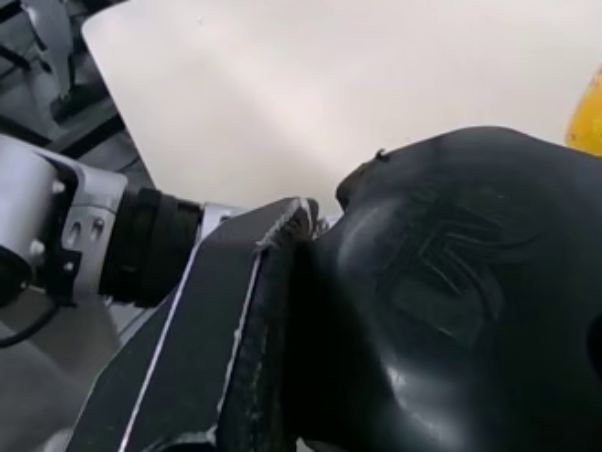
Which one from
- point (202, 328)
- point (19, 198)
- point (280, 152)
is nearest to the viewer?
point (202, 328)

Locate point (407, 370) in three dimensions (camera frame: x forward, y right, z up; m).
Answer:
(0.070, 0.010, -0.014)

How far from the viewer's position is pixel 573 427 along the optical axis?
0.067 m

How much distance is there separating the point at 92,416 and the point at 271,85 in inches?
22.44

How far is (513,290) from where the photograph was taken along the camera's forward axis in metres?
0.071

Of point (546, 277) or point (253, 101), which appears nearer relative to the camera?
point (546, 277)

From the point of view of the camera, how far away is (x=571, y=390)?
0.067 m

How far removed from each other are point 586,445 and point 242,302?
35 mm

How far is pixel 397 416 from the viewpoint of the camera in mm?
69

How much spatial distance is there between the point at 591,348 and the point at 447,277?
1.6 centimetres

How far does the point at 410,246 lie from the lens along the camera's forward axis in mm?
77

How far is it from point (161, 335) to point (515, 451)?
0.113 ft

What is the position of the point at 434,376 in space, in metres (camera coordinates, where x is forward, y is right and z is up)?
(0.069, 0.013, -0.014)

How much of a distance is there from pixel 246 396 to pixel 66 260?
30.0 cm

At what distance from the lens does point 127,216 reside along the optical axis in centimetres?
35.6

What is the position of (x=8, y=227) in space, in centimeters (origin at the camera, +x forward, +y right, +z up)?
(33.3, -12.8, 0.0)

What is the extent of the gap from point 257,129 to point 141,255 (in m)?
0.253

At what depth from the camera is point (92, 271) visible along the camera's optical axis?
351mm

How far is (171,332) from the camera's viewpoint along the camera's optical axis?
0.068 metres

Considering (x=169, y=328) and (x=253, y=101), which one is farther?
(x=253, y=101)

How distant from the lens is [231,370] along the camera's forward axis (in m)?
0.064

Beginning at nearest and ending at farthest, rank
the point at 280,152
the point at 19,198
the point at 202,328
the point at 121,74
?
1. the point at 202,328
2. the point at 19,198
3. the point at 280,152
4. the point at 121,74

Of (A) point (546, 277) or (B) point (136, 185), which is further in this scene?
(B) point (136, 185)
